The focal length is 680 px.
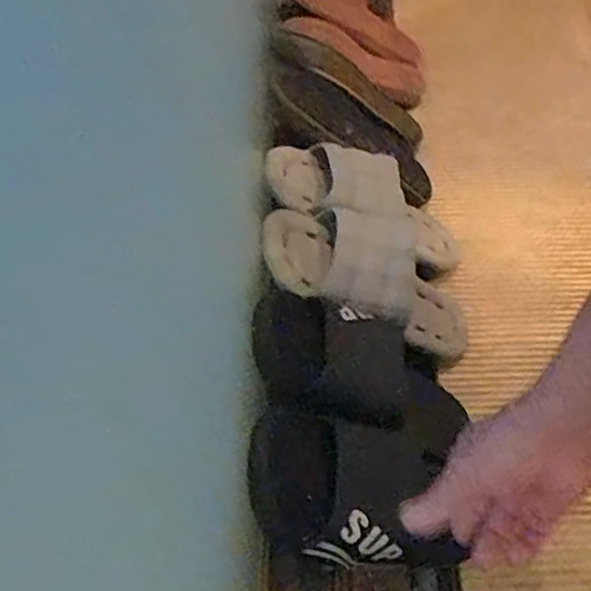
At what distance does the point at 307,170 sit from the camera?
0.728 m

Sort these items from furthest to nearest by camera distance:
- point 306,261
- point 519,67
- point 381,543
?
point 519,67
point 306,261
point 381,543

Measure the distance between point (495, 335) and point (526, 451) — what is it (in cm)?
37.8

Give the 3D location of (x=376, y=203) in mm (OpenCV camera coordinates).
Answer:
(86, -97, 708)

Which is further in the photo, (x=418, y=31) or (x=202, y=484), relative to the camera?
(x=418, y=31)

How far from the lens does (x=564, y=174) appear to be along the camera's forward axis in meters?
0.873

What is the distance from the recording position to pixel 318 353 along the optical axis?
60.7 cm

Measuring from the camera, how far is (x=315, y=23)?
0.919 m

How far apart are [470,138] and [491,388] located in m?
0.404

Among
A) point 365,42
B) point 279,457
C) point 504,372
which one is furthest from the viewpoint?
point 365,42

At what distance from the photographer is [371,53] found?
97.7 cm

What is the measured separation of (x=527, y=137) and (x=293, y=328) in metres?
0.530

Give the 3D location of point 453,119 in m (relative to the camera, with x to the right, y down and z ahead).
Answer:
(0.237, -0.265, 1.000)

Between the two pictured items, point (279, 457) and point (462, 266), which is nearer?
point (279, 457)

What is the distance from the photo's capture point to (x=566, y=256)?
812mm

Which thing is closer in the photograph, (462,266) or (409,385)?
(409,385)

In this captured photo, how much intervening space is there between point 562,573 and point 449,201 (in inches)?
18.90

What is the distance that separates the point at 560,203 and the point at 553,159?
0.266 feet

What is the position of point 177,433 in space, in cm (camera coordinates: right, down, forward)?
(-9.4, 11.1, 56.9)

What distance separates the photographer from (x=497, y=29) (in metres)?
1.199

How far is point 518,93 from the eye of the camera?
110.0cm

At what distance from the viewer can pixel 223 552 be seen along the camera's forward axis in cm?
55.3

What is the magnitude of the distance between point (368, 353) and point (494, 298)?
25.9 centimetres
